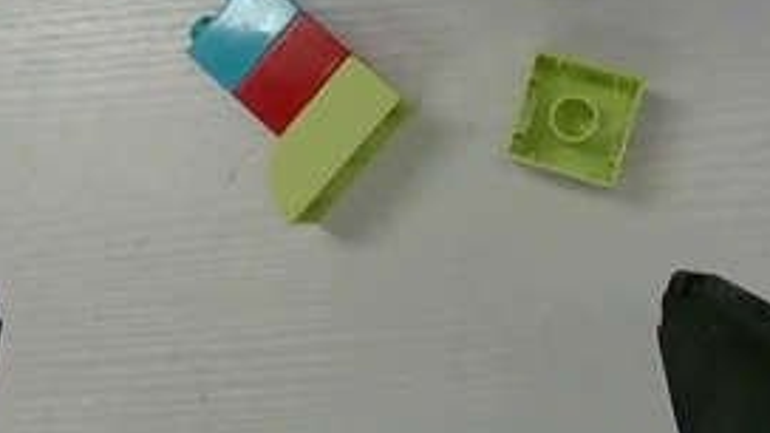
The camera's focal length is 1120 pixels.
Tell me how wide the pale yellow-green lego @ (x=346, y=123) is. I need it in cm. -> 2.3
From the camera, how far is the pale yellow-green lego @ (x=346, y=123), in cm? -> 30.9
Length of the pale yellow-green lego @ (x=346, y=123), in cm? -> 4.4
